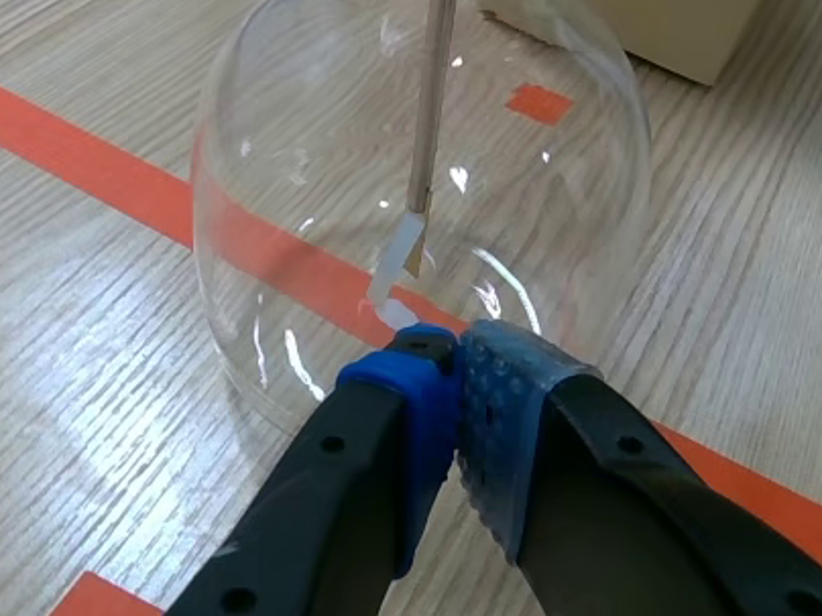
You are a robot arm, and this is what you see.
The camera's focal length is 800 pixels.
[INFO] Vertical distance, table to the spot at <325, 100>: 3.4 inches.
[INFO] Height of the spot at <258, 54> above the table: 3.4 inches.
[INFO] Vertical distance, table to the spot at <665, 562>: 3.7 inches.
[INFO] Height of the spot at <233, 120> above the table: 3.0 inches.
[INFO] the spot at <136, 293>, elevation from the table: 0.0 inches.
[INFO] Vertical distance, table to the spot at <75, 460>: 0.0 inches.
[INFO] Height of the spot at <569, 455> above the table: 3.3 inches.
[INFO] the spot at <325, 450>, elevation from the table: 3.3 inches.
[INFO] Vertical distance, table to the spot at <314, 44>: 3.6 inches.
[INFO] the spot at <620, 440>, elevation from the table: 3.5 inches.
